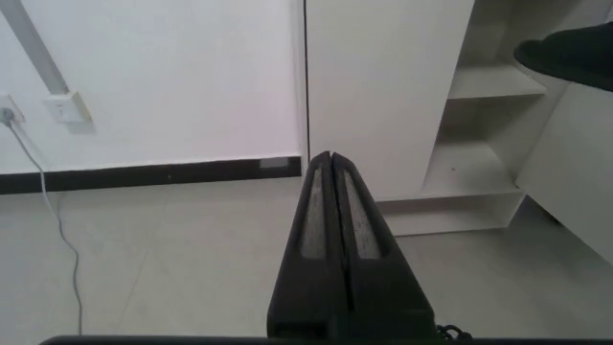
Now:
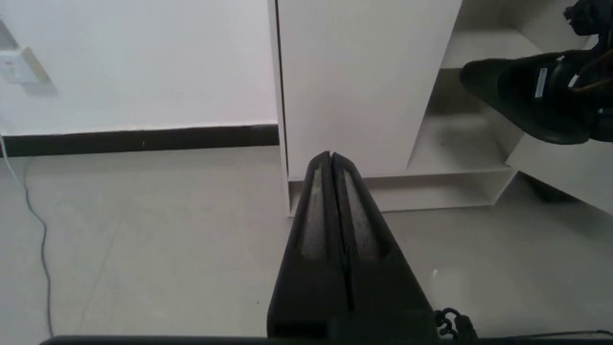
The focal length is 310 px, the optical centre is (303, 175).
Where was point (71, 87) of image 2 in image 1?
[110, 125]
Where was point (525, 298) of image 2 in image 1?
[548, 317]
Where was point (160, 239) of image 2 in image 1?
[187, 265]
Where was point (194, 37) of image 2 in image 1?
[224, 79]
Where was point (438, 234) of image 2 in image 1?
[455, 256]
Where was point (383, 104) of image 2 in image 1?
[399, 131]
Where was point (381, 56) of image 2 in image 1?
[396, 88]
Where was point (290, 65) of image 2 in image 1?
[317, 98]
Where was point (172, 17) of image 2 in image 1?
[206, 62]
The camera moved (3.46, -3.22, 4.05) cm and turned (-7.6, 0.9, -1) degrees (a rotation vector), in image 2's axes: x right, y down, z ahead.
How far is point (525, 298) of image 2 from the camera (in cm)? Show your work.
Same point in image 1: (548, 317)
Lens distortion: too large to triangulate
Depth ≈ 58.0 cm
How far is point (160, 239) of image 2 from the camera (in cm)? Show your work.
Same point in image 1: (187, 265)
Lens distortion: small
Without the rotation = (187, 265) rotated by (7.6, -0.9, 1) degrees = (184, 220)
Parallax in x = 184 - 160 = 24 px
Pixels from centre = 184 - 303 = -119 px
Depth = (focal length × move right - pixels from centre × move ahead) / parallax = (310 × 3.46 - (-119) × 4.05) / 24 = (1072.6 - (-481.95)) / 24 = 1554.55 / 24 = 64.8 cm
